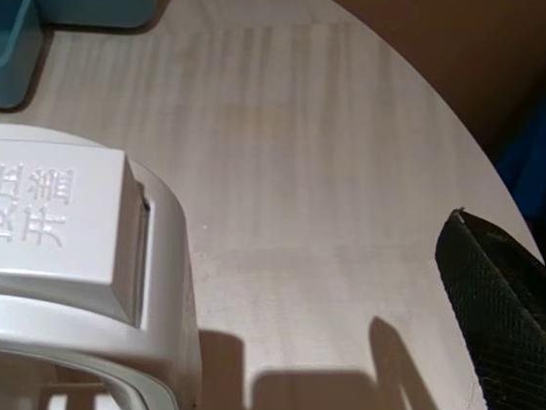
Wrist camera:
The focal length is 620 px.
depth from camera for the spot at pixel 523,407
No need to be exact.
Estimated at 4in.
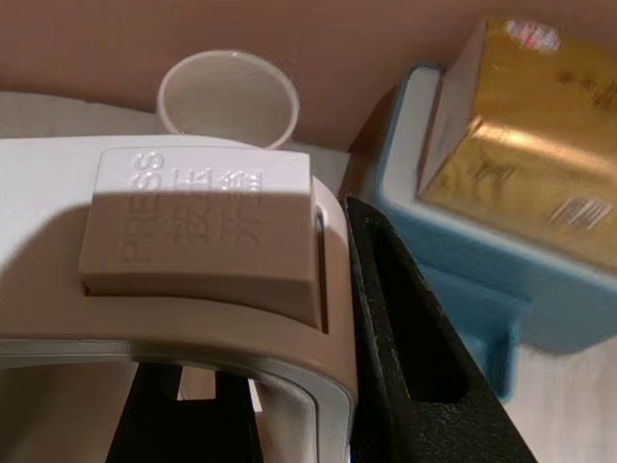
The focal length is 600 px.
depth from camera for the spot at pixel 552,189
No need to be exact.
Estimated at 11in.
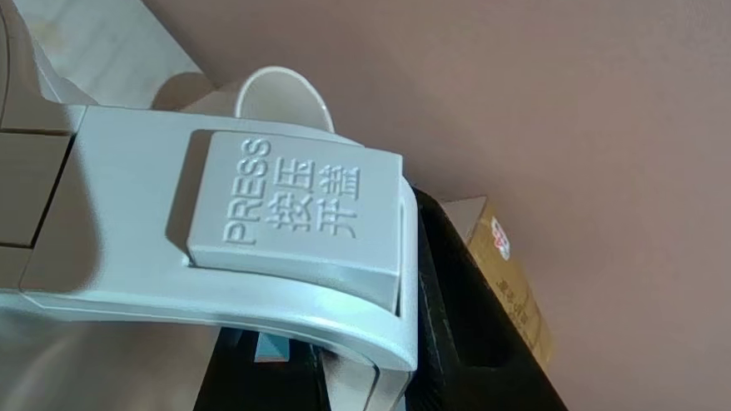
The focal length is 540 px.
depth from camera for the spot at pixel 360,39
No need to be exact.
Estimated at 13in.
